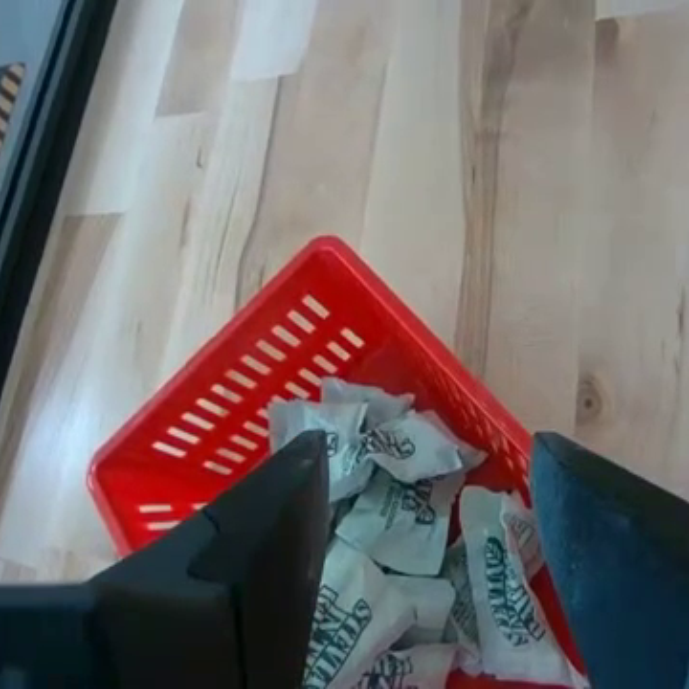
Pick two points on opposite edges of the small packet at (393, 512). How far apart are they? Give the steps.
True size ≈ 2.8 cm
Edges: (355, 503), (448, 527)
Size in pixels = √((448 - 355)² + (527 - 503)²) = 96 px
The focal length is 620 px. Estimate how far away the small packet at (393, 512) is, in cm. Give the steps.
Depth = focal length · true size / size in pixels = 620 · 2.8 / 96 = 18.1 cm
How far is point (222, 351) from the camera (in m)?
0.196
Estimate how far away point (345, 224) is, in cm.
25.9
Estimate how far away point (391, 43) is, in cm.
27.8
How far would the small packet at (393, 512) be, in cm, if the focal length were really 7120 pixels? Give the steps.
Depth = focal length · true size / size in pixels = 7120 · 2.8 / 96 = 207.7 cm
